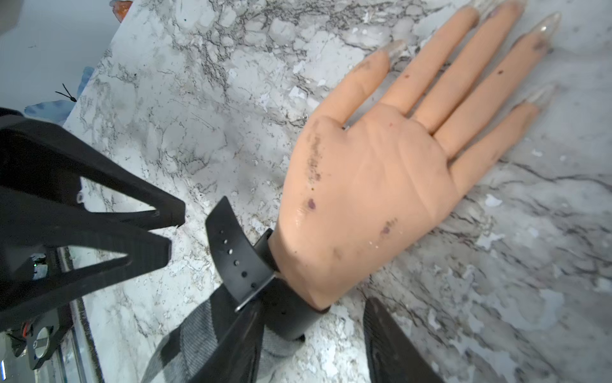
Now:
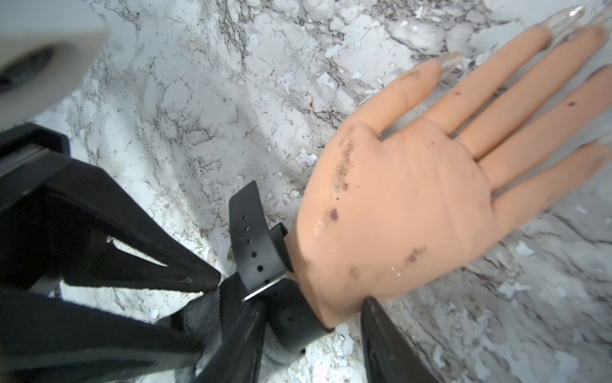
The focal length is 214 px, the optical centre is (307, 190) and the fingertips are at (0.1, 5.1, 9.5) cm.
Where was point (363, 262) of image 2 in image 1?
[343, 241]
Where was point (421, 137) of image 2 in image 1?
[380, 121]
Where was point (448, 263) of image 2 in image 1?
[418, 229]
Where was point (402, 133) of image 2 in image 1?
[362, 120]
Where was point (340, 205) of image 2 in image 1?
[315, 194]
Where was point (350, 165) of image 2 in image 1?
[319, 156]
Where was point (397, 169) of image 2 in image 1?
[362, 153]
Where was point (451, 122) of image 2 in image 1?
[405, 102]
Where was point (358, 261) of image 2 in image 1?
[339, 241]
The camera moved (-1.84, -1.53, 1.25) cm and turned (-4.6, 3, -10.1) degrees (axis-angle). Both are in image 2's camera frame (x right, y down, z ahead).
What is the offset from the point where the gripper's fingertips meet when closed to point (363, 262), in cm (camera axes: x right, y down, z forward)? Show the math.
Match in image 1: (343, 241)
Lens distortion: small
With the camera's turn undone = (343, 241) rotated by (4.6, -3, 10.1) degrees = (323, 227)
Parallax in x = 323 - 363 = -40 px
Pixels from centre = 323 - 307 = 16 px
Depth = (focal length · move right - pixels from centre · move ahead) / parallax = (214 · (-1.84) - 16 · 1.25) / (-40) = (-393.76 - 20) / (-40) = -413.76 / (-40) = 10.3 cm
Right of the camera ≈ 2.7 cm
Down from the camera ≈ 3.2 cm
From the fingertips = (right, down, depth) - fingertips = (2.7, 3.2, 10.3) - (0.1, 5.1, 9.5) = (2.6, -1.9, 0.8) cm
Would the fingertips close on that exact spot? no
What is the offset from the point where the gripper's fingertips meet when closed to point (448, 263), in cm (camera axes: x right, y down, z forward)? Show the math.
Match in image 1: (418, 229)
Lens distortion: small
With the camera's turn undone = (418, 229) rotated by (4.6, -3, 10.1) degrees = (396, 228)
Parallax in x = 396 - 448 = -52 px
Pixels from centre = 396 - 307 = 89 px
Depth = (focal length · move right - pixels from centre · move ahead) / parallax = (214 · (-1.84) - 89 · 1.25) / (-52) = (-393.76 - 111.25) / (-52) = -505.01 / (-52) = 9.7 cm
Right of the camera ≈ 6.4 cm
Down from the camera ≈ 3.1 cm
From the fingertips = (right, down, depth) - fingertips = (6.4, 3.1, 9.7) - (0.1, 5.1, 9.5) = (6.3, -2.0, 0.2) cm
Would the fingertips close on that exact spot? no
